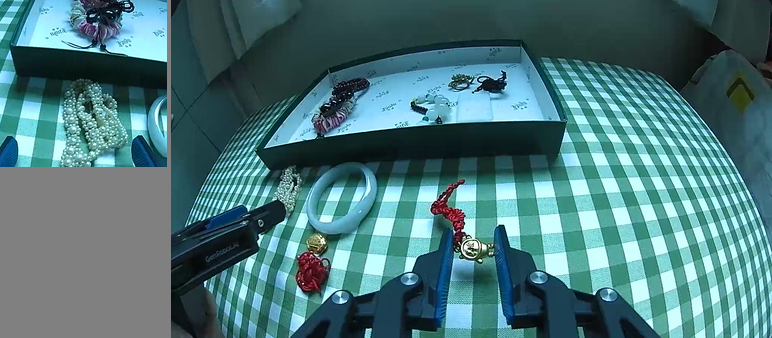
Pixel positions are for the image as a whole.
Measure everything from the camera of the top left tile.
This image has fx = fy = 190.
Say which is nearer to the lens: the point at (33, 27) or the point at (44, 165). The point at (44, 165).
Say which is nearer to the lens: the point at (108, 3) or the point at (138, 60). The point at (138, 60).
Say which is nearer to the lens: the point at (120, 46) or the point at (159, 165). The point at (159, 165).
Could you work out the distance between the point at (34, 152) and the point at (120, 46)? 0.136 m.
Checking: how far is the point at (34, 152) from my camera right now? 0.124 m.
Distance between the point at (108, 3) and the point at (159, 165) please 0.198 m.
Distance of the point at (33, 27) relative to the point at (44, 165)? 0.143 m.
